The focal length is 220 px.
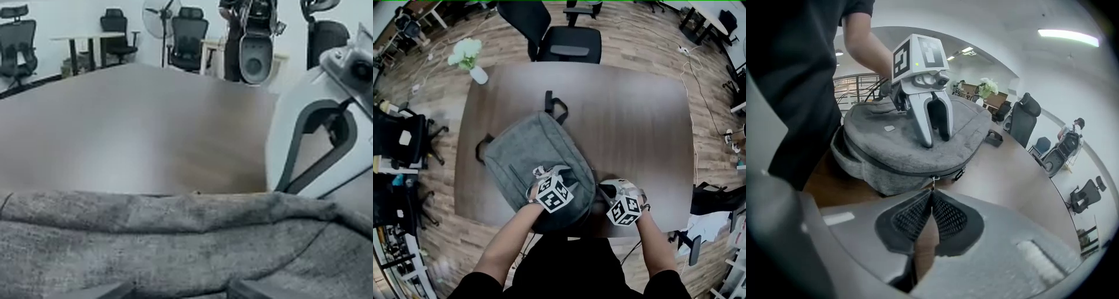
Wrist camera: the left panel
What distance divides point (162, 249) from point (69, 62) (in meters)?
3.57

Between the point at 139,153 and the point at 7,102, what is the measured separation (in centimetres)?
36.3

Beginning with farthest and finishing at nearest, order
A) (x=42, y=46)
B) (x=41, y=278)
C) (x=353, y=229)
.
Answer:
1. (x=42, y=46)
2. (x=353, y=229)
3. (x=41, y=278)

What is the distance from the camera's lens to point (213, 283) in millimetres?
103

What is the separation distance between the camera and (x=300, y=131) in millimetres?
162

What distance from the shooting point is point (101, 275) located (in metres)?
0.10

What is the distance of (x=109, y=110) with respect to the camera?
1.229 ft

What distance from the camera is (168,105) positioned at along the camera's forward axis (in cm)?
41.0

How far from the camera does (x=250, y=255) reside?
0.382 feet

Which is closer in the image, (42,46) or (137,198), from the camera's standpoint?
(137,198)

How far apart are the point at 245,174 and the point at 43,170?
0.781 ft

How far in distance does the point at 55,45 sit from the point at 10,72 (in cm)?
95.3

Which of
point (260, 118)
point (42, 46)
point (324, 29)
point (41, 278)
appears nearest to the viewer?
point (41, 278)

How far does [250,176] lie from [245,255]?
0.14m

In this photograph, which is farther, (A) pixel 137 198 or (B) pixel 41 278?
(A) pixel 137 198

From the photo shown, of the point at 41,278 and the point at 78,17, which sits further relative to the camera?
the point at 78,17

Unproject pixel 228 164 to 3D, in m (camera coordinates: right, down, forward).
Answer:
(0.052, 0.018, 0.266)

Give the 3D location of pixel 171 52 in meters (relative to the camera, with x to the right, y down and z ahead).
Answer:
(-0.207, -1.389, 3.013)

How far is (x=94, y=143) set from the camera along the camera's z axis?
0.912 ft

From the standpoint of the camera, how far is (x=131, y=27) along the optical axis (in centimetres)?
350.5

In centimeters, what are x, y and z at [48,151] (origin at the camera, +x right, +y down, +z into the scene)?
(-17.9, -0.1, 25.2)

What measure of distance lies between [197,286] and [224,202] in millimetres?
56

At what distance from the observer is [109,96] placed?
0.43 meters
